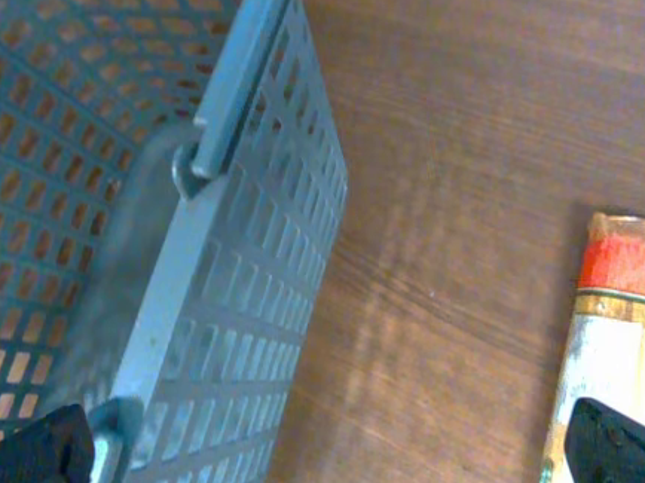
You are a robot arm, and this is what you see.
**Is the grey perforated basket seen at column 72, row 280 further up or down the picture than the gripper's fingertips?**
Up.

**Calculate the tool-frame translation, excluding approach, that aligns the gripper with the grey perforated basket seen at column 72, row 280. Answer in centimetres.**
Left by 24.6 centimetres, down by 14.6 centimetres.

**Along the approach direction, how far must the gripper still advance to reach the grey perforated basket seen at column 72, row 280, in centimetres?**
32.6 centimetres.

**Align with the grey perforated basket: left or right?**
Left.

